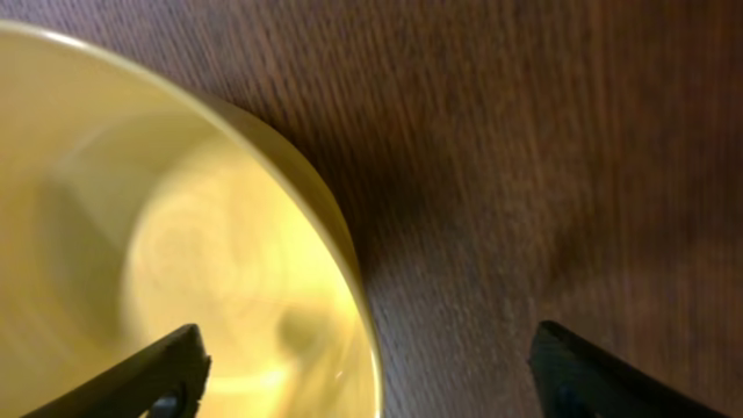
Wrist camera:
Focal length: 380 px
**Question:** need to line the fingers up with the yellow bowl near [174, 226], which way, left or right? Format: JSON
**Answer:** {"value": "left"}

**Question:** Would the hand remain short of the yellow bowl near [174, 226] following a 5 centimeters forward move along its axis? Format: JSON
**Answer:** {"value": false}

